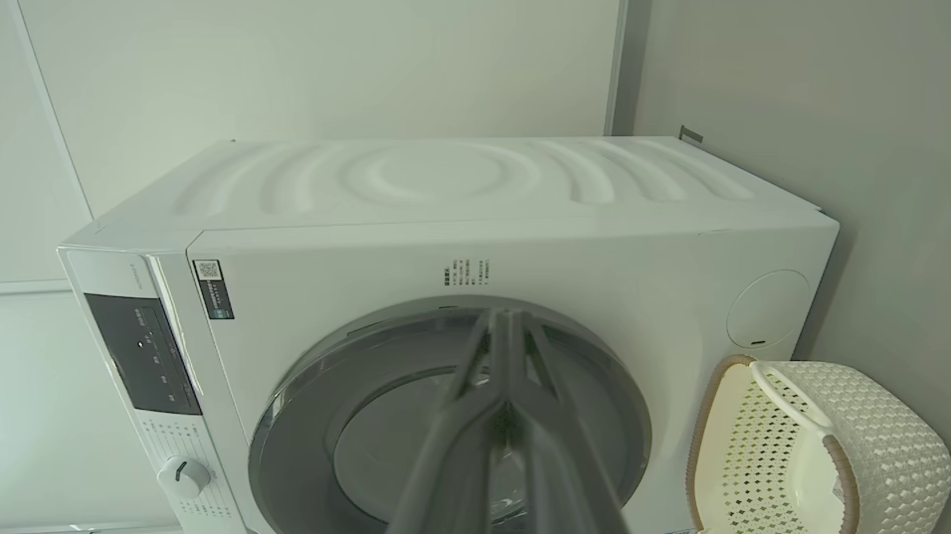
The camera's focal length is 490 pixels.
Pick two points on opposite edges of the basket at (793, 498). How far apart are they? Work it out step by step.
Real size ≈ 26.6 cm
Endpoints: (686, 475), (931, 529)
Size in pixels = √((931 − 686)² + (529 − 475)²) = 251 px
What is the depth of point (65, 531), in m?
1.251
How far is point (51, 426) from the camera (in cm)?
111.1
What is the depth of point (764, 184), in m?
0.606
